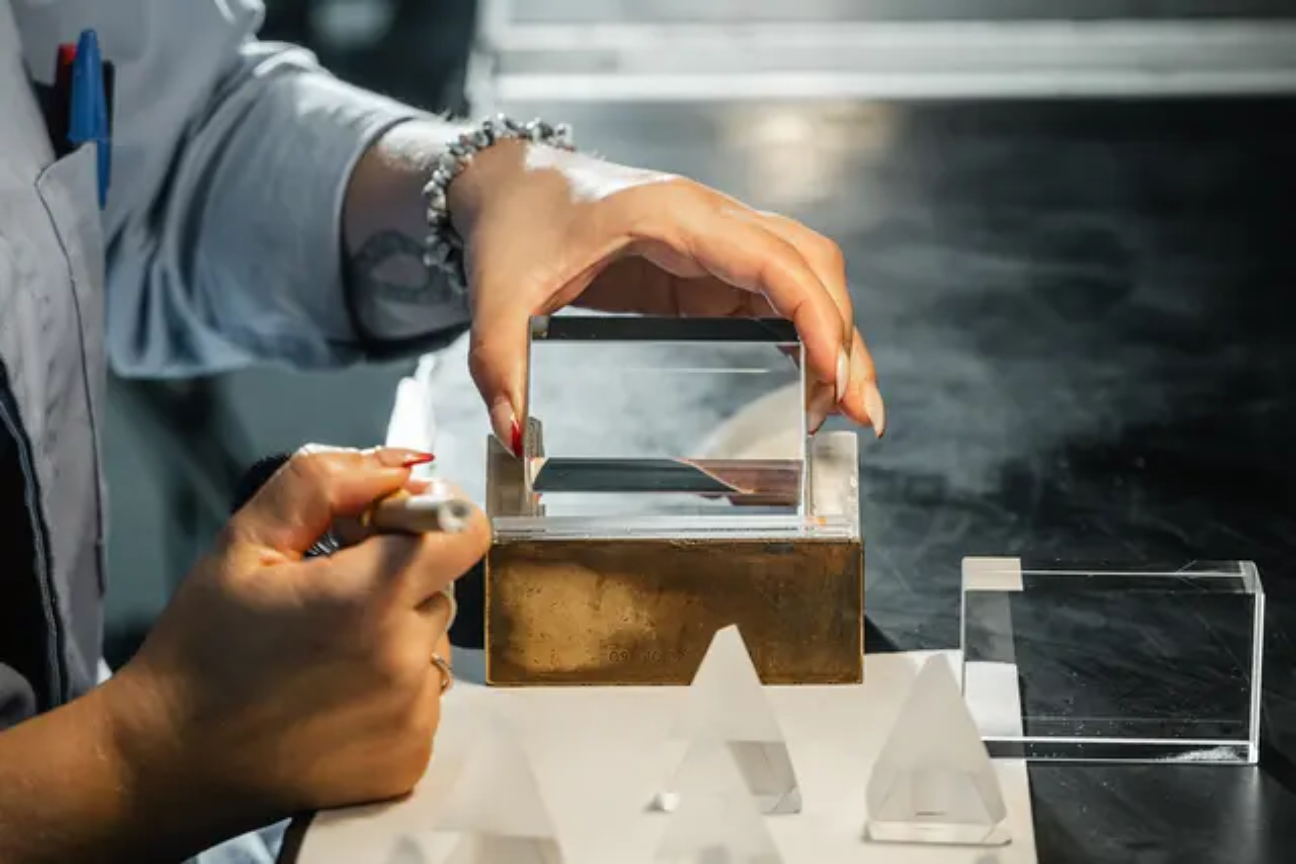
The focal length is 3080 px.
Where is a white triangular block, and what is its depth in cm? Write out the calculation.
Position in the image: (936, 771)
Endpoints: (928, 660), (940, 842)
Span in the image = sqrt((940 - 928)**2 + (842 - 660)**2) = 182 px
Actual span ~ 4.4 cm
Distance = focal length * actual span / span in the image = 3080 * 4.4 / 182 = 74.5 cm
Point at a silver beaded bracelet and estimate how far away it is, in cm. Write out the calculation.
Position in the image: (454, 166)
Endpoints: (424, 262), (517, 122)
Span in the image = sqrt((517 - 424)**2 + (262 - 122)**2) = 168 px
Actual span ~ 5.5 cm
Distance = focal length * actual span / span in the image = 3080 * 5.5 / 168 = 100.8 cm
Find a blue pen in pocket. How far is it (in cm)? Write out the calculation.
Position in the image: (90, 106)
Endpoints: (84, 31), (102, 207)
Span in the image = sqrt((102 - 84)**2 + (207 - 31)**2) = 177 px
Actual span ~ 5.9 cm
Distance = focal length * actual span / span in the image = 3080 * 5.9 / 177 = 102.7 cm
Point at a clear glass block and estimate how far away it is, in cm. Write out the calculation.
Position in the image: (1114, 660)
Endpoints: (962, 648), (1260, 668)
Span in the image = sqrt((1260 - 962)**2 + (668 - 648)**2) = 299 px
Actual span ~ 7.8 cm
Distance = focal length * actual span / span in the image = 3080 * 7.8 / 299 = 80.3 cm
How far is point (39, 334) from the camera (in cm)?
95.2
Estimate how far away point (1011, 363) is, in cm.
114.8
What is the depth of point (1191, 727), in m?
0.800
